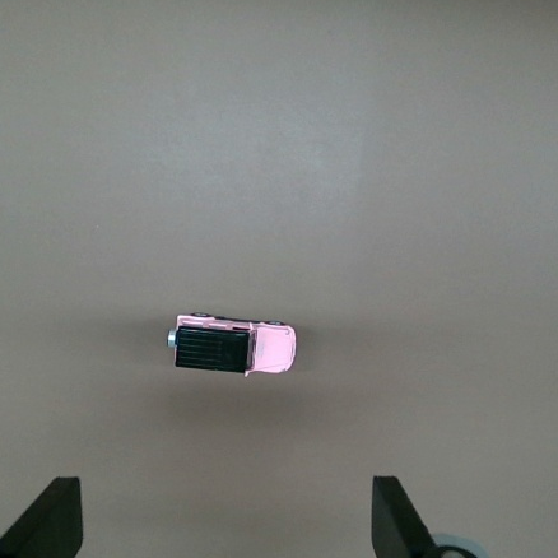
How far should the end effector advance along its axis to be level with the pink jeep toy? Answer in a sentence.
Measured along the approach axis, the fingertips are short of the pink jeep toy by 12.8 in.
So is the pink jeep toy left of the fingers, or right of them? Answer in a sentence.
The pink jeep toy is positioned to the gripper's left.
